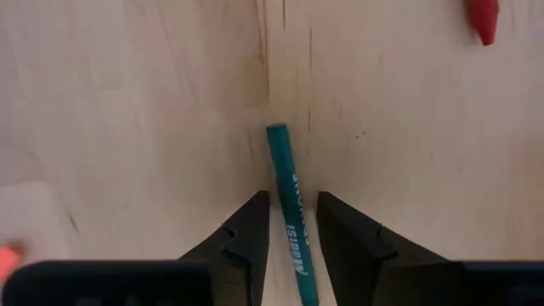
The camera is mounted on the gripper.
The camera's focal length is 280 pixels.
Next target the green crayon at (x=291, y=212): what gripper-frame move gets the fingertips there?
0.3cm left, 0.1cm down, 0.6cm back
